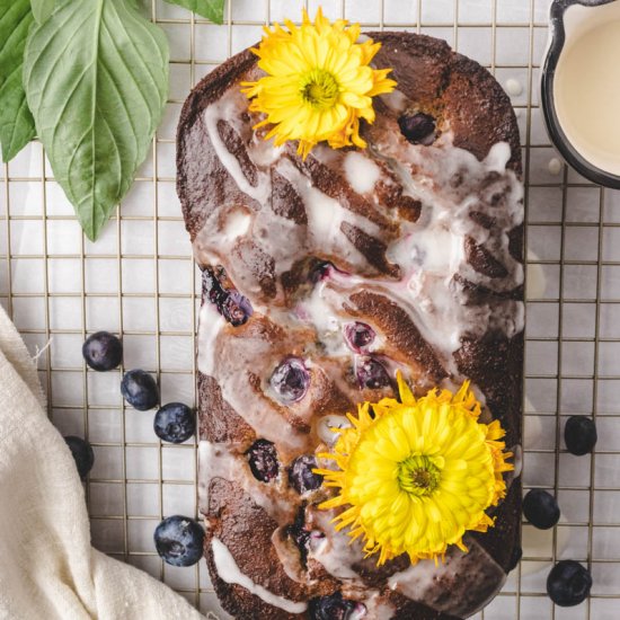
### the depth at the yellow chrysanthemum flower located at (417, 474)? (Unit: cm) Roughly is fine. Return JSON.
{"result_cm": 42}

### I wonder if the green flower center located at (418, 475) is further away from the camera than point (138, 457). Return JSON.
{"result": false}

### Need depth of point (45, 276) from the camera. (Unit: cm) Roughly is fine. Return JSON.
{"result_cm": 53}

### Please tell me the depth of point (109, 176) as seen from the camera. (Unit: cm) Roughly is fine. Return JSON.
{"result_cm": 50}

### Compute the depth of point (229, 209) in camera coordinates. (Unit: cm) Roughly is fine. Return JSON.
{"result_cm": 45}

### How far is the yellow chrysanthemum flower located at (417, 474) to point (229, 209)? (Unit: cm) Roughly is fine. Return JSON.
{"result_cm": 12}

